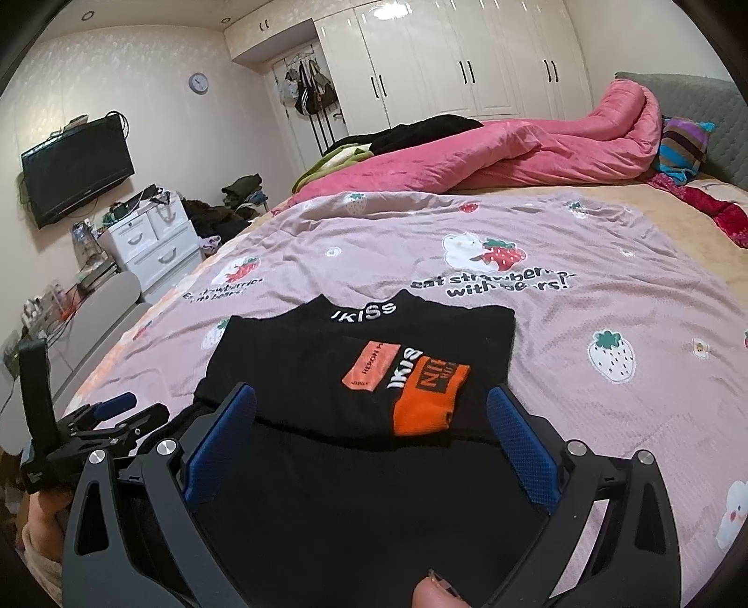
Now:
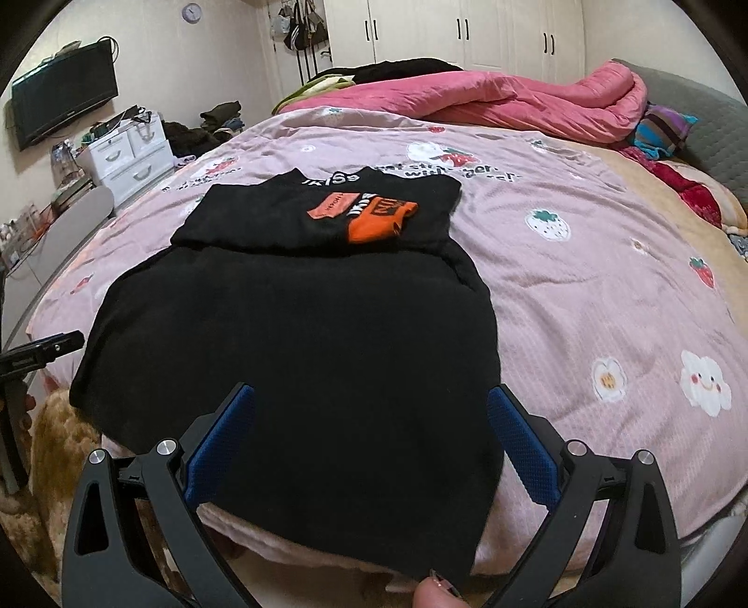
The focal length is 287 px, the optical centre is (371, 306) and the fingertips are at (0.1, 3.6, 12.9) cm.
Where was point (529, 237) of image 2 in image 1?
[595, 388]
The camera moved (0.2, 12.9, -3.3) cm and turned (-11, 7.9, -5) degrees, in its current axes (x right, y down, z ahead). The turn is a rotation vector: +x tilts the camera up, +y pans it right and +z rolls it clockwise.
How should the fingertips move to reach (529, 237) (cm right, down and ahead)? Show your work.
Match in image 1: (595, 388)
Lens distortion: too large to triangulate
Depth ≈ 28.1 cm
Right of the camera ≈ 17.8 cm
Down from the camera ≈ -7.8 cm
From the fingertips = (right, down, depth) - fingertips = (17.8, -7.8, 28.1) - (0.1, 3.6, 12.9) = (17.7, -11.4, 15.2) cm
Between the fingers? no
